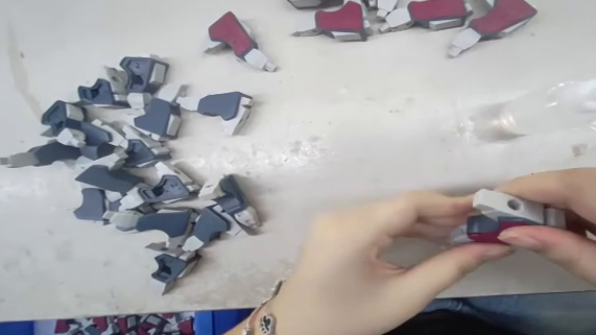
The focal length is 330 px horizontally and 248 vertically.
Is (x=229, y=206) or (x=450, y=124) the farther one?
(x=229, y=206)

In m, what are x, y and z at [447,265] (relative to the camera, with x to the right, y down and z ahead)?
(0.072, 0.062, 0.145)

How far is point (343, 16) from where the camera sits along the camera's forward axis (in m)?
0.231

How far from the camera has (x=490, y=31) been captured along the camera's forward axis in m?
0.202

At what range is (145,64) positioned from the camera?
0.278m

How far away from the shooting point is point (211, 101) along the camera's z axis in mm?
263

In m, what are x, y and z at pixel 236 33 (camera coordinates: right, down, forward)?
(-0.043, -0.130, 0.254)

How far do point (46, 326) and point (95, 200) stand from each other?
0.559 metres

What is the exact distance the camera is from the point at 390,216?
5.56 inches

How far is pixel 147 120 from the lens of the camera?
10.94 inches

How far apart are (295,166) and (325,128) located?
1.81 inches

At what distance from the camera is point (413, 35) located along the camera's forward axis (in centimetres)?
22.9

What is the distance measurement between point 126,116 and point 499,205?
28.2 centimetres

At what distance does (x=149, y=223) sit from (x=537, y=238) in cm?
26.2

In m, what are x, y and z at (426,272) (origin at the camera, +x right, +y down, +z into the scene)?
(0.061, 0.066, 0.145)

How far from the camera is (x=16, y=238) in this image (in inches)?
13.77

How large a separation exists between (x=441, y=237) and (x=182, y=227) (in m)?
0.200

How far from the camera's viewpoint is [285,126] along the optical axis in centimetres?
26.4

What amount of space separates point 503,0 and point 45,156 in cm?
36.4
